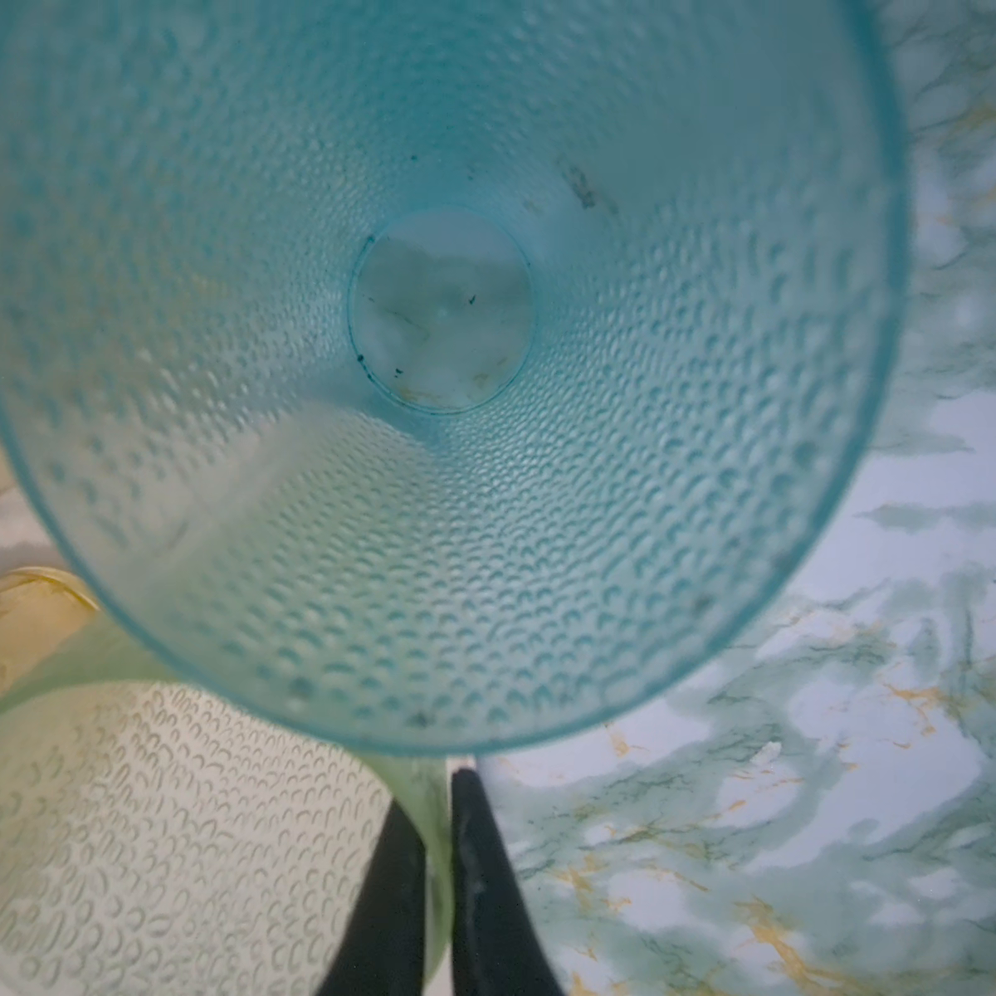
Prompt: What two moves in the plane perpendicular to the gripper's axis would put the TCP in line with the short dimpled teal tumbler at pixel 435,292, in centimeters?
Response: 0.3 to the right / 6.2 up

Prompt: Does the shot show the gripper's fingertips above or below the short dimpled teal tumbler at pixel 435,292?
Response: below

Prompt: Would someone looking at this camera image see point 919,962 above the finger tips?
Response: no

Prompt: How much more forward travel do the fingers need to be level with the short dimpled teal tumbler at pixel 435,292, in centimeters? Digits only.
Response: 9.9

